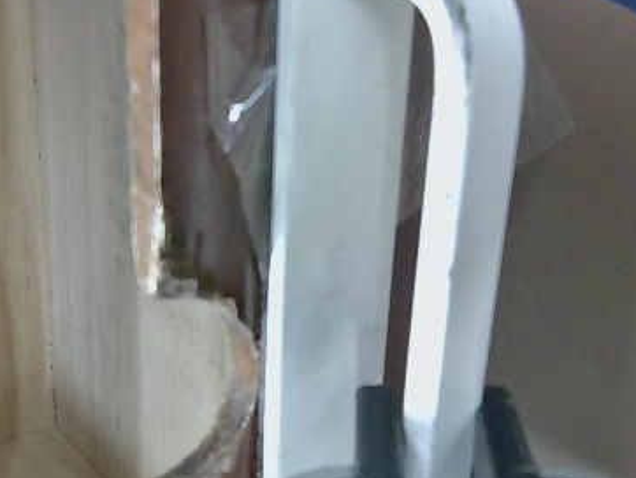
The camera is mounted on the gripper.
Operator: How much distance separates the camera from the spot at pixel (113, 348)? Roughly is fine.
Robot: about 327 mm
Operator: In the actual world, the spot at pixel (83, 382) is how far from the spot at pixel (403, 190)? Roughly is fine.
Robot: about 249 mm
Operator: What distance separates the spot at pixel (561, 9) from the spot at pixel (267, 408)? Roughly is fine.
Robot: about 204 mm
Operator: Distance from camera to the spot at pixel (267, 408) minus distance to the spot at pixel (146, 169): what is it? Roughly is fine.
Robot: about 25 mm
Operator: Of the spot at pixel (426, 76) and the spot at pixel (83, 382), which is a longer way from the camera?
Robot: the spot at pixel (83, 382)
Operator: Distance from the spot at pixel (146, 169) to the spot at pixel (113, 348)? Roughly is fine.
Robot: about 216 mm
